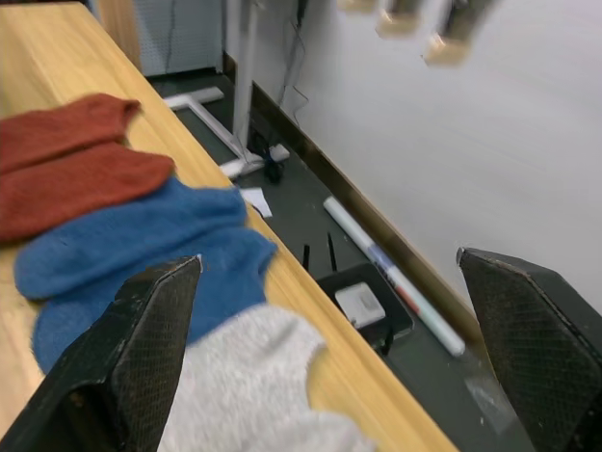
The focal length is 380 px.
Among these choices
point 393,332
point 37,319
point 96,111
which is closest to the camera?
point 37,319

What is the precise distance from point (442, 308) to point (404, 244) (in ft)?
0.692

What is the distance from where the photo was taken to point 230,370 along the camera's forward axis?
24.3cm

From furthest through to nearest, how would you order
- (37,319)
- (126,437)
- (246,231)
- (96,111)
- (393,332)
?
(393,332) > (96,111) > (246,231) > (37,319) > (126,437)

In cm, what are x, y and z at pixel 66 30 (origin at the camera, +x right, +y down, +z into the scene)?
(-31.6, -26.4, 49.1)

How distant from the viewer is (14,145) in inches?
12.97

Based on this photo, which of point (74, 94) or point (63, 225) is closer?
point (63, 225)

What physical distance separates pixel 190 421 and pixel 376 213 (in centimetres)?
99.5

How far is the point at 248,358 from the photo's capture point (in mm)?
250

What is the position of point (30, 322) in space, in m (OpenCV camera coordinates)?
(-0.174, 0.062, 0.235)

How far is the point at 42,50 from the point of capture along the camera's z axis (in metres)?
0.451

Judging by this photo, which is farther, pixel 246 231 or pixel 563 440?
pixel 246 231

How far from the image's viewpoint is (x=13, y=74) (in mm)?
407

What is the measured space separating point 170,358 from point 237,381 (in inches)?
6.85

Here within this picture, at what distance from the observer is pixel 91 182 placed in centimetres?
31.8

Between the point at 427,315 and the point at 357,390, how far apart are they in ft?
2.789

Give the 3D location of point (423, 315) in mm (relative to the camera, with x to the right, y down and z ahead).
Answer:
(339, 249, 1040)

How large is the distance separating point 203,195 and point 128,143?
0.113 meters

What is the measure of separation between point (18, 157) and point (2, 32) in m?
0.265

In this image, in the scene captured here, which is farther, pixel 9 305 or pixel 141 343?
pixel 9 305

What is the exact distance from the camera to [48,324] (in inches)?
9.08

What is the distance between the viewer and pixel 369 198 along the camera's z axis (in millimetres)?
1165

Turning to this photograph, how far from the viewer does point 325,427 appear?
22.6 centimetres
